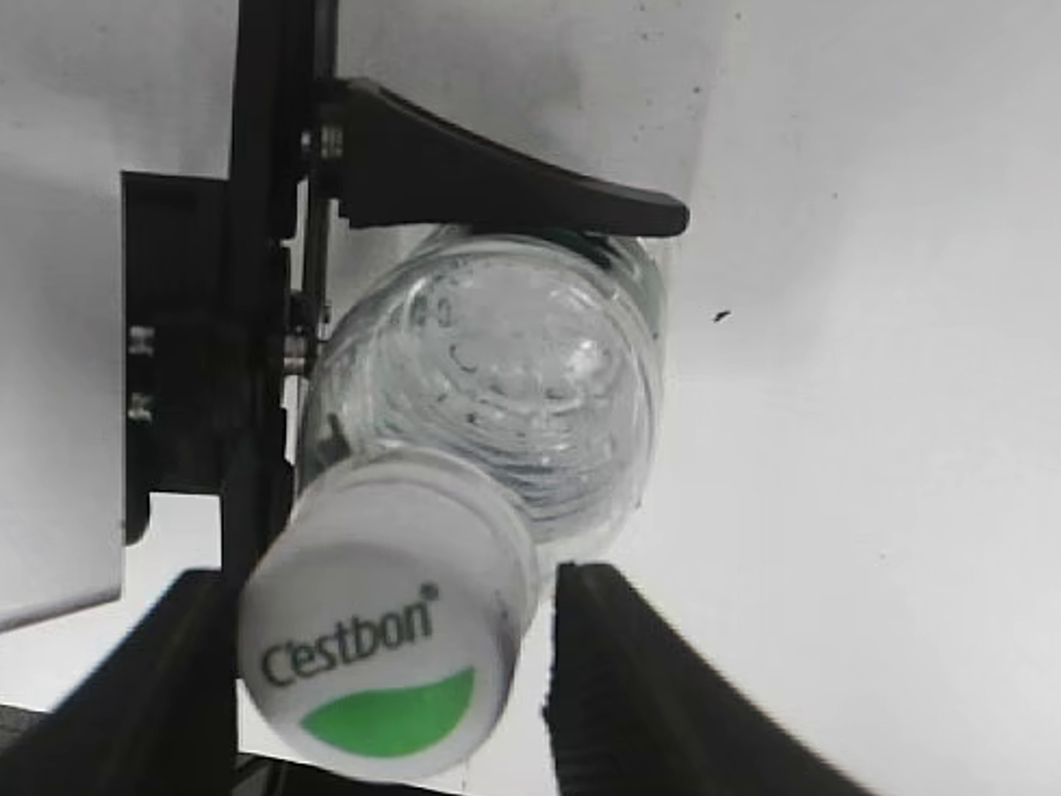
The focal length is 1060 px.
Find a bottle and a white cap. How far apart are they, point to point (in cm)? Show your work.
Bottle: pixel (482, 408), depth ≈ 17.6 cm
White cap: pixel (387, 612), depth ≈ 11.1 cm
Offset across the image ≈ 2.6 cm
Depth offset = 17.6 − 11.1 = 6.5 cm
Total distance = √(offset across the image² + depth offset²) = √(2.6² + 6.5²) = 7.0 cm
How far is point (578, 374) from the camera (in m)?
0.177
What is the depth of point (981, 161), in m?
0.239
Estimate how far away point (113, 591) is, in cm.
14.8
